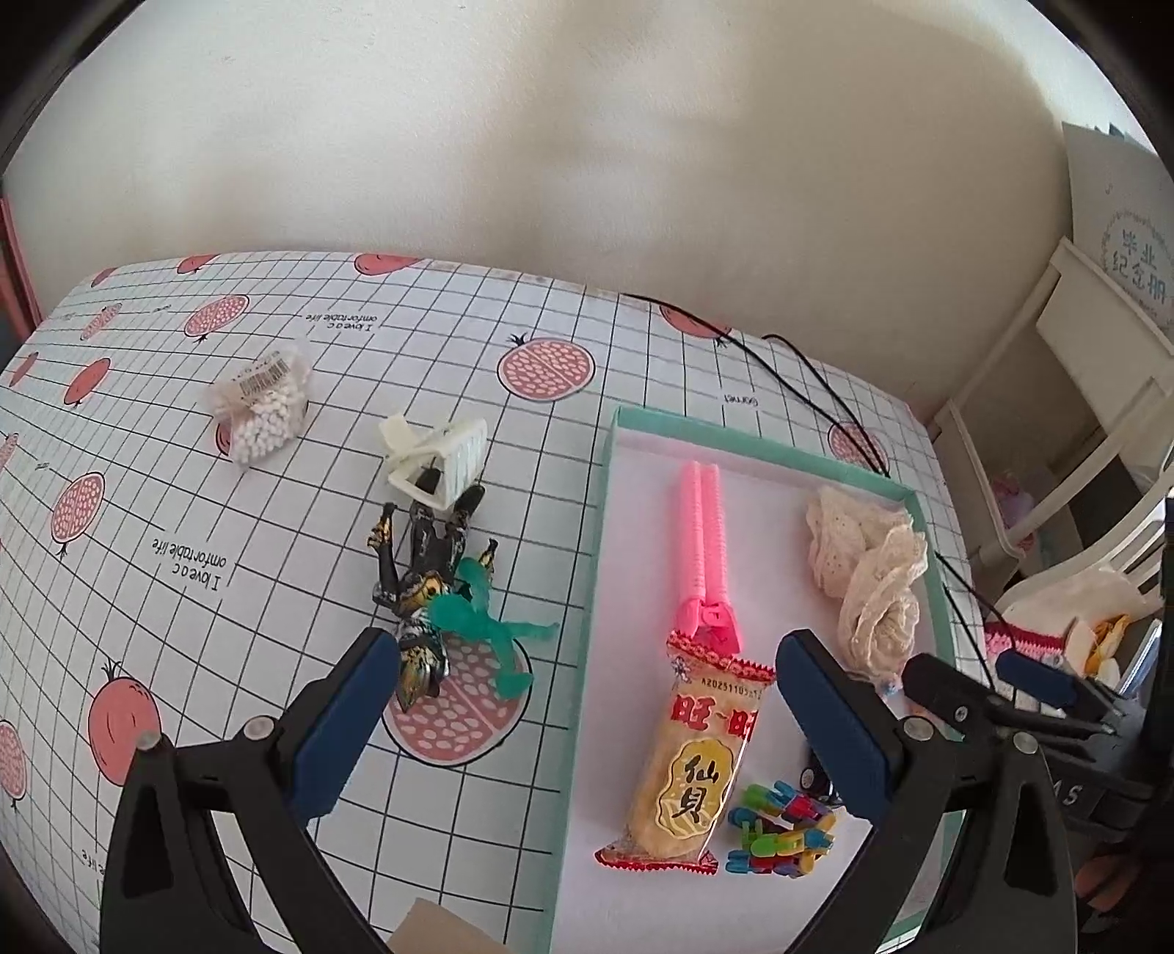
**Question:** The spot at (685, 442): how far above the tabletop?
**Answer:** About 1.6 cm

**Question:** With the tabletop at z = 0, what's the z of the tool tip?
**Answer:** About 7.5 cm

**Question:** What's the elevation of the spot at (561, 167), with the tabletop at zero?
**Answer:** About 8.9 cm

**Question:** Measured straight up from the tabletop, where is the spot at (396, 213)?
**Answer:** About 2.0 cm

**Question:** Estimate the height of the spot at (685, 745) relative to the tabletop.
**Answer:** About 3.5 cm

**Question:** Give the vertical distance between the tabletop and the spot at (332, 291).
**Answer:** About 0.0 cm

